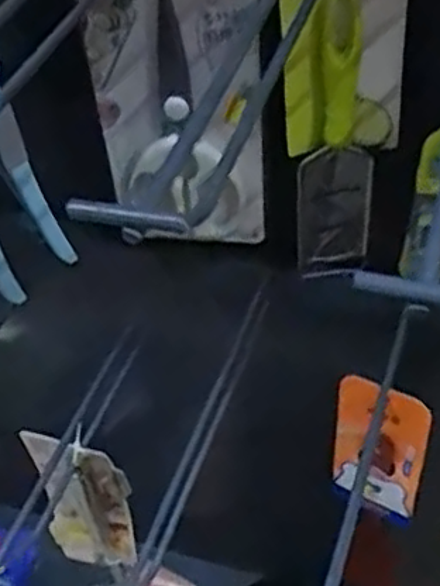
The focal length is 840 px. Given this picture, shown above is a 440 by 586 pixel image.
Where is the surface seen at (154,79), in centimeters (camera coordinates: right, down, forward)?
(-4.5, -14.7, 59.0)

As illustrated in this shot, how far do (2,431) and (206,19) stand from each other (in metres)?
0.952

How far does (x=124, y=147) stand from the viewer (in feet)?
2.074

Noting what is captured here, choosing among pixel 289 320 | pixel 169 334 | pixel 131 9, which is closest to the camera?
pixel 131 9

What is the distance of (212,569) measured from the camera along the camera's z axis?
1.225 meters

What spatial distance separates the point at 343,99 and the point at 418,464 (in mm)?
320

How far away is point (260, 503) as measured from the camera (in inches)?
56.39

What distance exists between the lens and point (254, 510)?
1431 millimetres

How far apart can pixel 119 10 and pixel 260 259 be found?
283 mm

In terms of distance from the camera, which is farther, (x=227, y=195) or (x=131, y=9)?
(x=227, y=195)

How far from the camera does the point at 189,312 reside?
100.1 centimetres

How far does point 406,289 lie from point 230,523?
124.7 cm

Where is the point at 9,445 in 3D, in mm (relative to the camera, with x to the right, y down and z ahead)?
(-344, 250, 1369)

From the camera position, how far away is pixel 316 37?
53.5 cm

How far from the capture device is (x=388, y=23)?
53.4 cm

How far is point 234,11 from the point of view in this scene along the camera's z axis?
1.818 ft

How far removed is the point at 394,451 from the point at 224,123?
305 mm

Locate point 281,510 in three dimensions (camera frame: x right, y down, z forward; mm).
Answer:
(106, 377, 1444)

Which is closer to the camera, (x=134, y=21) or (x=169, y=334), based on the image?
(x=134, y=21)

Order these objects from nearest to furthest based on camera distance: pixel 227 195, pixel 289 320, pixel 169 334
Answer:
pixel 227 195
pixel 169 334
pixel 289 320

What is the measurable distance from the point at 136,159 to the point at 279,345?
719 mm

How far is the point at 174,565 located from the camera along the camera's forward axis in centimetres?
120.6
